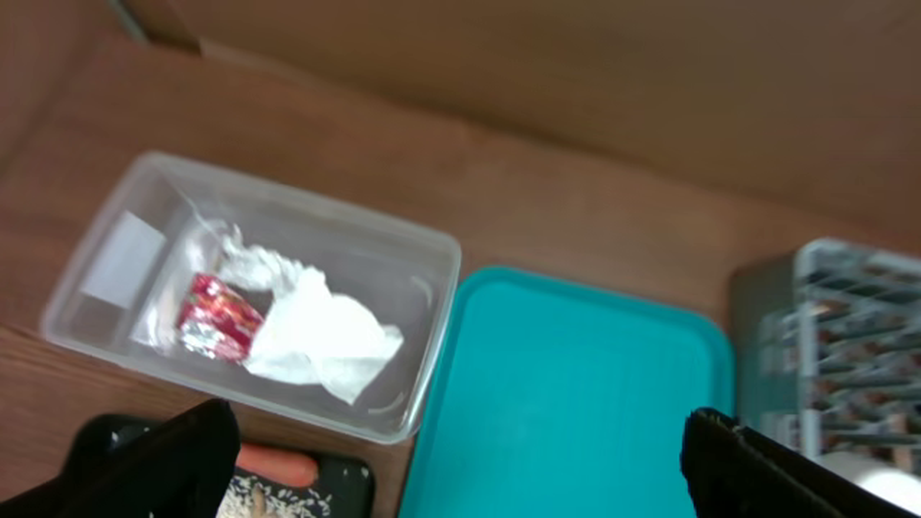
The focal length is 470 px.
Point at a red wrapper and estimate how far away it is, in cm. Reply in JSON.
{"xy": [219, 323], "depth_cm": 45.3}
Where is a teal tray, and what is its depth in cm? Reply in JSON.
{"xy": [580, 367], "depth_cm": 49.4}
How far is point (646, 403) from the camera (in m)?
0.485
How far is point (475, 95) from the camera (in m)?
0.549
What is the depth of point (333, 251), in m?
0.517
